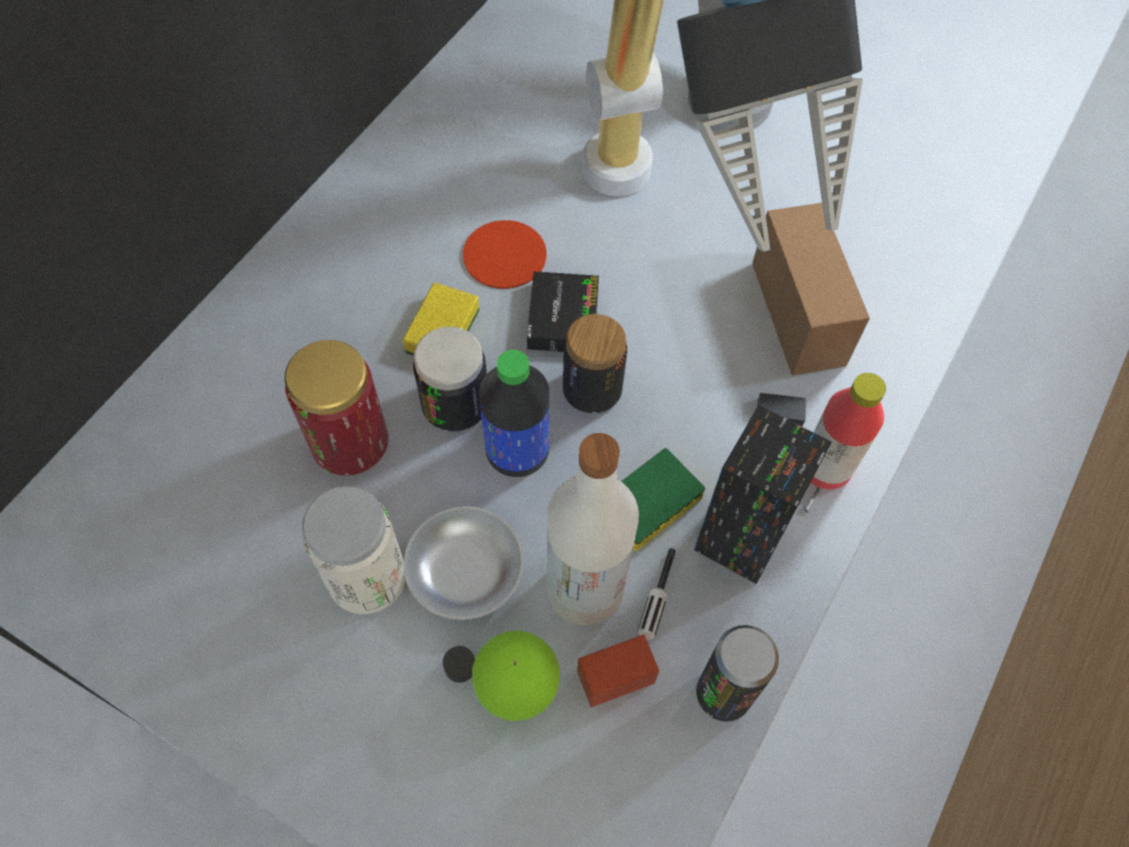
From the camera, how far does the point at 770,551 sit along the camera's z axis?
3.121ft

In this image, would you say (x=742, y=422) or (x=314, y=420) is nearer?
(x=314, y=420)

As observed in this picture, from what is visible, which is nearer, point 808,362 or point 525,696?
point 525,696

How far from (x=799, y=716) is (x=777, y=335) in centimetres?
71.7

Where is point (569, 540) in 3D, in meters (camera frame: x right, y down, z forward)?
(0.004, 0.095, 0.836)

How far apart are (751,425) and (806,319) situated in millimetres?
223

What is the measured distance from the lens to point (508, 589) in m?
1.001

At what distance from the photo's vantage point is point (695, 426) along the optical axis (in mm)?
1109

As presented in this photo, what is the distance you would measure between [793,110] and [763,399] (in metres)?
0.449

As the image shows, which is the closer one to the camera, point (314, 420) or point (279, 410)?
point (314, 420)

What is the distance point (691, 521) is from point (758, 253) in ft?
1.100

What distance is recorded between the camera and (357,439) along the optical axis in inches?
39.89

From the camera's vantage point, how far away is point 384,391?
1.124 meters

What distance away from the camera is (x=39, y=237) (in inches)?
36.29

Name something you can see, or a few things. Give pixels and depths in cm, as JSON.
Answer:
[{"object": "sponge", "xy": [441, 313], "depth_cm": 114.1}, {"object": "bottle", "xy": [850, 429], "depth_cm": 97.1}]

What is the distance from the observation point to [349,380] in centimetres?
96.3

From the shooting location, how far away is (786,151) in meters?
1.301

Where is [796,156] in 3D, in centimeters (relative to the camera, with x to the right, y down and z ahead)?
(29.2, -33.6, 129.7)
